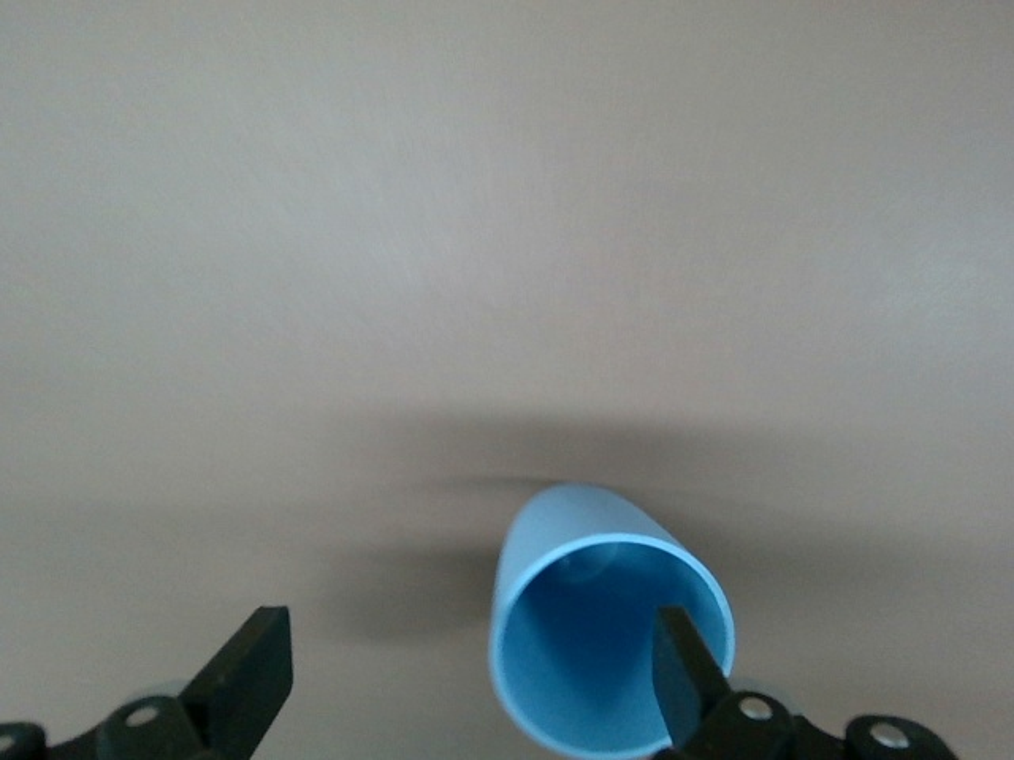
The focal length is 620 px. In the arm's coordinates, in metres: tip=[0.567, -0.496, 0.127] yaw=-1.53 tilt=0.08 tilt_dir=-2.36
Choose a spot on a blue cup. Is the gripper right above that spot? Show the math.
Blue cup: pixel (609, 632)
Going straight down, the gripper lands at: (475, 478)
Offset right in the image ≈ 0.055 m
Offset up in the image ≈ -0.056 m
Image right, in the arm's axes = (cos(yaw), sin(yaw)) = (cos(-1.53), sin(-1.53)) = (0.041, -0.999)
Image up, in the arm's axes = (-sin(yaw), cos(yaw)) = (0.999, 0.041)
Move = offset right * image right + offset up * image up = 0.055 * (0.041, -0.999) + (-0.056) * (0.999, 0.041) = (-0.054, -0.057) m
New position = tip + move = (0.567, -0.496) + (-0.054, -0.057) = (0.513, -0.553) m
Length of the move = sqrt((-0.054)^2 + (-0.057)^2) = 0.079 m
Lined up (within 0.02 m)? 0.079 >= 0.02, so no
